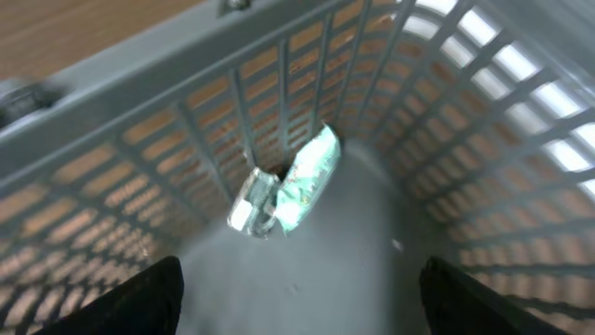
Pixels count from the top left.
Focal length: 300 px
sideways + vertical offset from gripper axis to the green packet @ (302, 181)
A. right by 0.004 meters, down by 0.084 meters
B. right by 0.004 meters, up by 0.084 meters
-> A. right by 0.004 meters, down by 0.084 meters
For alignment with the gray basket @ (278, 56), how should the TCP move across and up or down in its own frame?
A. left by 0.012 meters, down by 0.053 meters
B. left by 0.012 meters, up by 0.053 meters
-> B. left by 0.012 meters, up by 0.053 meters
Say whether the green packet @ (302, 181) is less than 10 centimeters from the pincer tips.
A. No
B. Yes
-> A. No
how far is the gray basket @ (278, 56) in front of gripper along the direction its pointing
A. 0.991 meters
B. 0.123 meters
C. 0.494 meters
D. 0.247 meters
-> B. 0.123 meters
